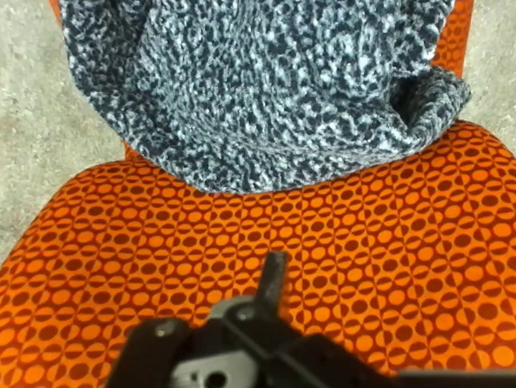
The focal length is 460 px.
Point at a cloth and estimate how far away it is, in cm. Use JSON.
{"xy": [261, 81], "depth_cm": 36.9}
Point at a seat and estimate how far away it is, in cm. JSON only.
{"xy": [416, 239], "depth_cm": 38.0}
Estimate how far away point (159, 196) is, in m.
0.458
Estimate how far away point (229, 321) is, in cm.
11.2
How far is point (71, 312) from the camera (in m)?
0.363
